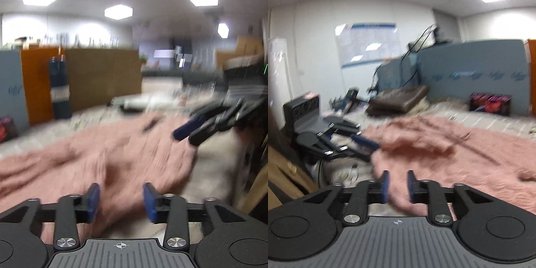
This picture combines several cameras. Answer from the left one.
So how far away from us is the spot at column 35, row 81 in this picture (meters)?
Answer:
0.586 meters.
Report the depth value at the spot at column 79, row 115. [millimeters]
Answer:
718 millimeters.
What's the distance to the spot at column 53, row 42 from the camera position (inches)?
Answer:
145.2 inches.
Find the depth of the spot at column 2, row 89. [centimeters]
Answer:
44.9 centimeters.
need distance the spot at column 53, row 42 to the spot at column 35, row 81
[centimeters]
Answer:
396.3 centimeters.
